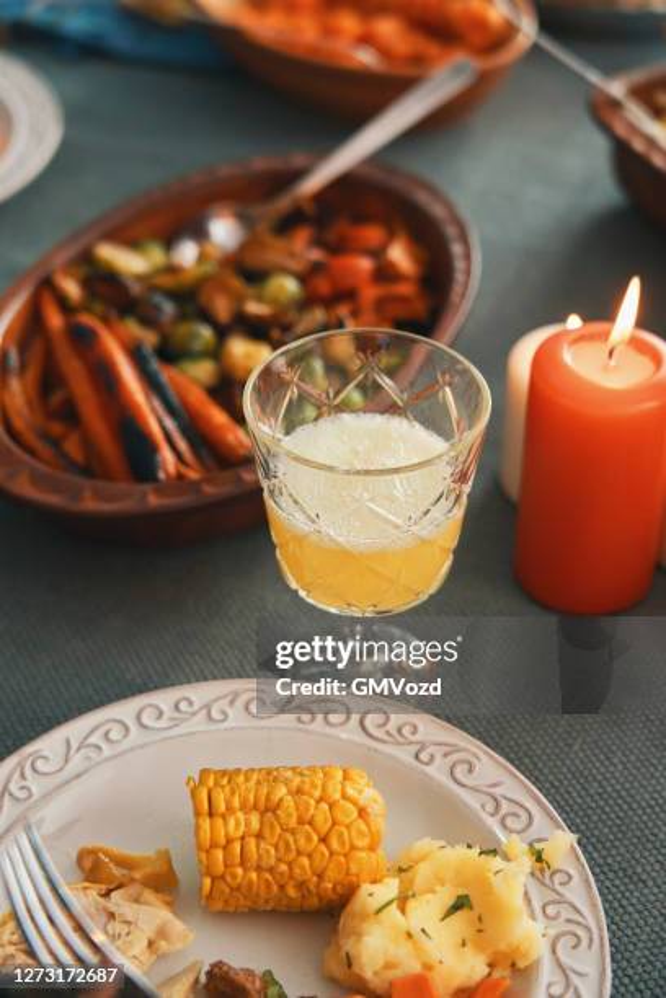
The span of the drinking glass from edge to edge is 8 cm.
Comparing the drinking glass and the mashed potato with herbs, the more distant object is the drinking glass.
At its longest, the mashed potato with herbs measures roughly 9 cm.
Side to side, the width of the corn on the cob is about 5 cm.
